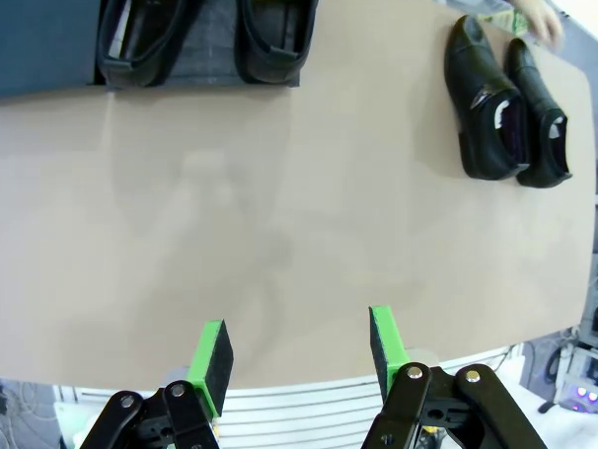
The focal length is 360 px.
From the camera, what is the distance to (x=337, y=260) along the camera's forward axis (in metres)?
0.469

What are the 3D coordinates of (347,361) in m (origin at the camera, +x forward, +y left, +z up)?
(0.484, -0.070, -0.195)

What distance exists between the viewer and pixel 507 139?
44.4 centimetres

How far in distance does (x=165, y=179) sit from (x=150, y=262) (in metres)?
0.103

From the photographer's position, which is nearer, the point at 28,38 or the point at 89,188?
the point at 28,38

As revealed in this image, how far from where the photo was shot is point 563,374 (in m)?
1.942

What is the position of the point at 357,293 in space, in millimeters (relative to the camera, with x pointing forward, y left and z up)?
(480, -80, -94)

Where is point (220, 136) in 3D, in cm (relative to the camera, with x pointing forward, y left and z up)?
(42.1, 9.5, 10.7)

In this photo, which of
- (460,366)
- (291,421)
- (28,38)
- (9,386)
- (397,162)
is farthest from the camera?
(9,386)

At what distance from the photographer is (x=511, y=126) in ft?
1.444

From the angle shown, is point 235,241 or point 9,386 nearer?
point 235,241

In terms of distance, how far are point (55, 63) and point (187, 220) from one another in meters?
0.247

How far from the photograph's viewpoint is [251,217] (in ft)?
1.434

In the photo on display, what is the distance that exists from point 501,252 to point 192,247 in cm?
49.1

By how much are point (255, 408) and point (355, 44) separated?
2.054 feet

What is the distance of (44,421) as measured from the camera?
1131 mm

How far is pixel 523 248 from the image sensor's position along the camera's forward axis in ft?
1.838

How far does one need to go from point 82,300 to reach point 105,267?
0.055m

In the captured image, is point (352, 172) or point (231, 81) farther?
point (352, 172)

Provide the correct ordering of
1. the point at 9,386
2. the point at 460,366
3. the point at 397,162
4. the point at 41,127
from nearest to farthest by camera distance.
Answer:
the point at 41,127, the point at 397,162, the point at 460,366, the point at 9,386

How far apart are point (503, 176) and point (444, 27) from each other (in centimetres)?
26.0

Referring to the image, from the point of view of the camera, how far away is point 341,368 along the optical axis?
482mm

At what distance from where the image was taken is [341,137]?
1.507 ft
